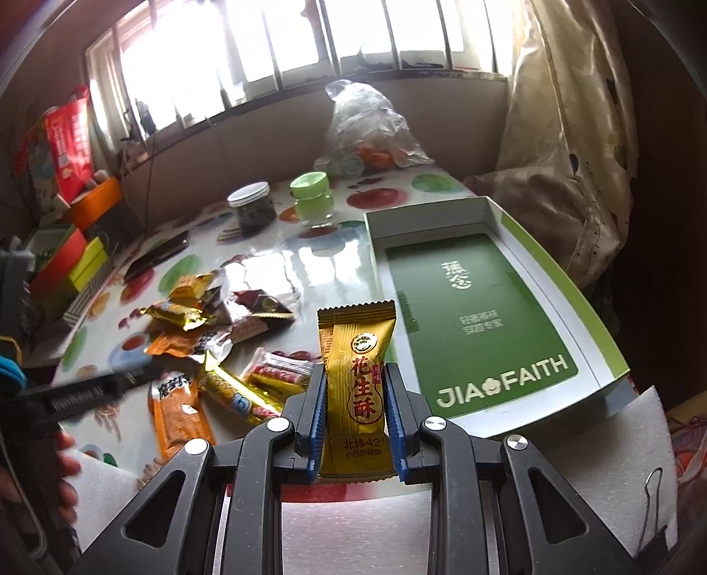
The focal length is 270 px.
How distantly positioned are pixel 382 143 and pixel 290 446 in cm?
49.4

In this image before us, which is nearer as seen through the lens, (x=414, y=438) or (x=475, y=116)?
(x=414, y=438)

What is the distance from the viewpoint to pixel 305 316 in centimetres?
23.8

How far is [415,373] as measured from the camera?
0.175 meters

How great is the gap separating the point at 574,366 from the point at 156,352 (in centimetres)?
37.3

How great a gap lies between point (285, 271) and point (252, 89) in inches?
21.56

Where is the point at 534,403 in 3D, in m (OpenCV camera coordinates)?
(0.116, 0.065, 0.137)

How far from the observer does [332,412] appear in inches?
3.91

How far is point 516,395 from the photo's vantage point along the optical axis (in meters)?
0.145

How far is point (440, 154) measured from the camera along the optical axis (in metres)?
0.587

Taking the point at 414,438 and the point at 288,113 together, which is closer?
the point at 414,438

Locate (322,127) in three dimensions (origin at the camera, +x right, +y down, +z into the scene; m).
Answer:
(-0.071, -0.402, 0.536)

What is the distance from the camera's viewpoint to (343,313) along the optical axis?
5.08 inches

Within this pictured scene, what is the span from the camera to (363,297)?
24.2 centimetres

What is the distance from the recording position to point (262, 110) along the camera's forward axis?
0.498m

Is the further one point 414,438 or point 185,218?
point 185,218

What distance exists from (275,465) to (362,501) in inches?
3.42

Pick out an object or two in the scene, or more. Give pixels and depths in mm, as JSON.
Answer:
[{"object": "gold peanut-candy packet", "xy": [359, 380], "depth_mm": 103}, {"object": "open green box", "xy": [481, 309], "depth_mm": 201}, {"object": "green-lidded jar", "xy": [311, 197], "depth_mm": 339}, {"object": "dark jar", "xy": [251, 207], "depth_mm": 379}, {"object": "plastic bag", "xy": [366, 128], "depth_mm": 424}]
